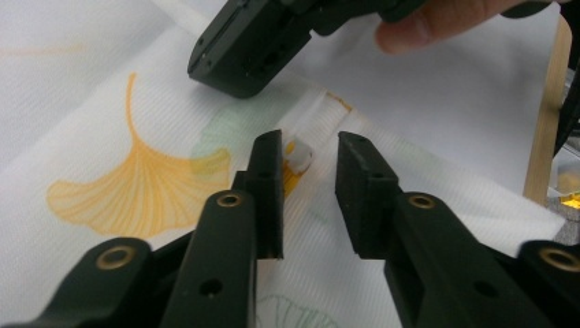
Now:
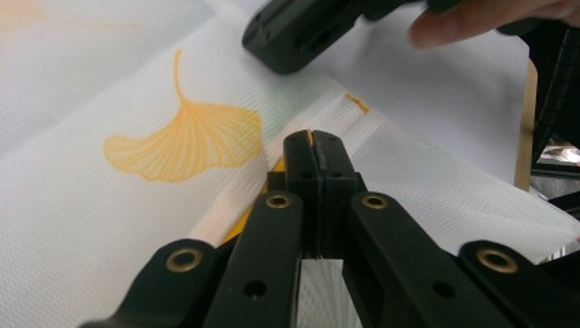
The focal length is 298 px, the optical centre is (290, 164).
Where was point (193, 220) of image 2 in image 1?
hidden
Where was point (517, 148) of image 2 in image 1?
[533, 138]
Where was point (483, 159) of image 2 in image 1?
[488, 158]
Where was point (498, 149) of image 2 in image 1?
[508, 143]
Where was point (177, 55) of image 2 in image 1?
[128, 79]
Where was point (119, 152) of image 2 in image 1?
[65, 201]
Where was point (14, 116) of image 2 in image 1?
out of view
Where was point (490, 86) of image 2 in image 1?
[504, 65]
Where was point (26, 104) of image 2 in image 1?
out of view
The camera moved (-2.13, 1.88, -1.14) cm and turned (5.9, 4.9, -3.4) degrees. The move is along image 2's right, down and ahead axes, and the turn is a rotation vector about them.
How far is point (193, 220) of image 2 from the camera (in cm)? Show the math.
In image 1: hidden, so can't triangulate
Depth ≈ 8.9 cm
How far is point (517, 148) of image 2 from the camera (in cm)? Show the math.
In image 1: (533, 138)
Lens distortion: small
With the camera's turn undone = (533, 138) rotated by (-5.9, -4.9, 3.4) degrees = (493, 182)
Shift in y = 182 - 148 = 34 px
Pixels from centre = 182 - 164 = 18 px
Depth = (focal length × move down - pixels from centre × move ahead) / shift = (298 × 1.88 - 18 × (-1.14)) / 34 = (560.24 - (-20.52)) / 34 = 580.76 / 34 = 17.1 cm
